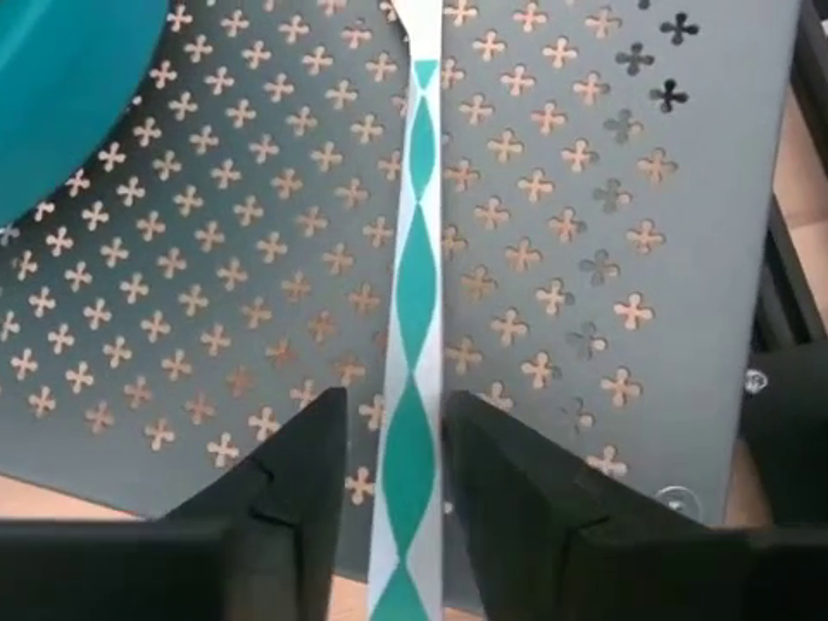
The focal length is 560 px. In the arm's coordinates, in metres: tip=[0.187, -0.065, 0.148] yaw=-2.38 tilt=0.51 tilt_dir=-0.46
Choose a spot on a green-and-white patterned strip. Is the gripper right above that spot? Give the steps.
Green-and-white patterned strip: at (411, 294)
Spot straight below the gripper: (410, 407)
Gap right in the image ≈ 0.000 m
Gap up in the image ≈ 0.023 m
Image right, in the arm's axes = (cos(yaw), sin(yaw)) = (cos(-2.38), sin(-2.38)) = (-0.724, -0.690)
Image up, in the arm's axes = (-sin(yaw), cos(yaw)) = (0.690, -0.724)
Move = gap right · image right + gap up · image up = 0.000 · (-0.724, -0.690) + 0.023 · (0.690, -0.724) = (0.016, -0.017) m
Target = tip + move = (0.187, -0.065) + (0.016, -0.017) = (0.203, -0.082) m
Length of the move = √(0.016² + (-0.017)²) = 0.023 m
Lined up (within 0.02 m)? 0.023 ≥ 0.02, so no
